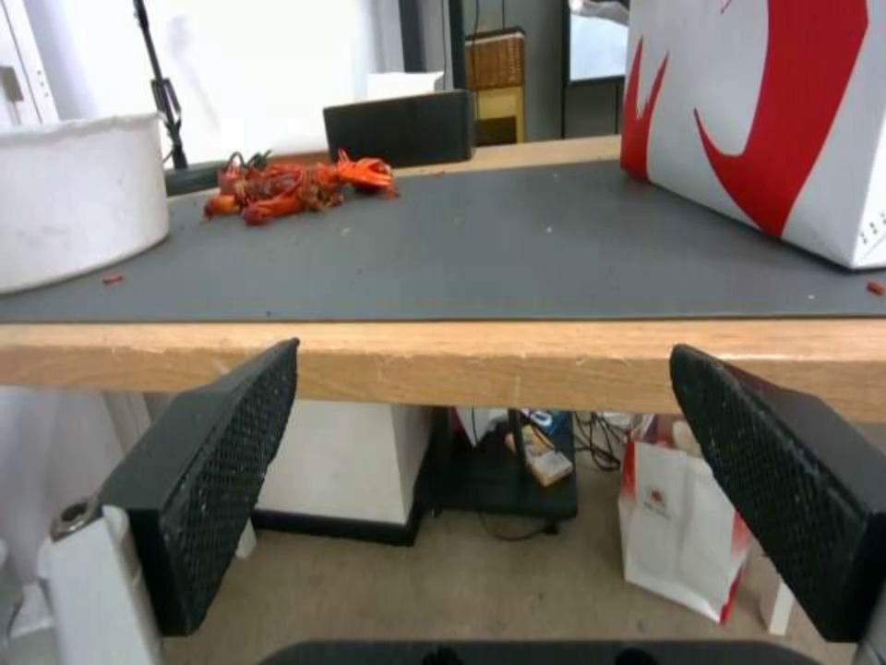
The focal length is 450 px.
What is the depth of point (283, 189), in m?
0.538
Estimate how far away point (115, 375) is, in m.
0.263
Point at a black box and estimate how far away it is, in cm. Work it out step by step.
Pixel: (398, 126)
Edges: (327, 140), (474, 124)
Apparent size = sqrt((474 - 327)**2 + (140 - 124)**2) = 148 px
Physical size ~ 23.9 cm
Distance = focal length * physical size / apparent size = 450 * 23.9 / 148 = 72.7 cm
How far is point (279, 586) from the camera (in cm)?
112.2
